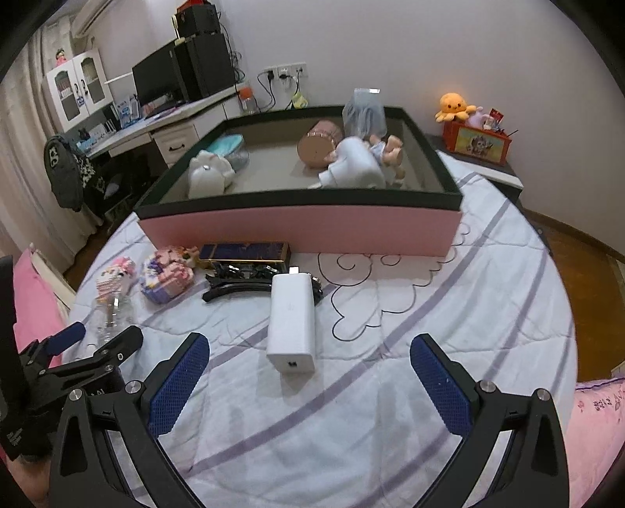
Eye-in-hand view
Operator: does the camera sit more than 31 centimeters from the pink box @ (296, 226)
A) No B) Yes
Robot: A) No
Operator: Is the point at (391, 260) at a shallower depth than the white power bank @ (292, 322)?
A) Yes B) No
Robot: B) No
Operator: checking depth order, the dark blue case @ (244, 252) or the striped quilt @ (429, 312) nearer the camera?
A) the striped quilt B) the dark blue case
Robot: A) the striped quilt
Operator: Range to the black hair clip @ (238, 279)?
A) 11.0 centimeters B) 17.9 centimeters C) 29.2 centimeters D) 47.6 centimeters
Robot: B) 17.9 centimeters
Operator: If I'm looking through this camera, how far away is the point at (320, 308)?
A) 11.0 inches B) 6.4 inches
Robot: B) 6.4 inches
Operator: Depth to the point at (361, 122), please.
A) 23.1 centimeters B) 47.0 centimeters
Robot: A) 23.1 centimeters
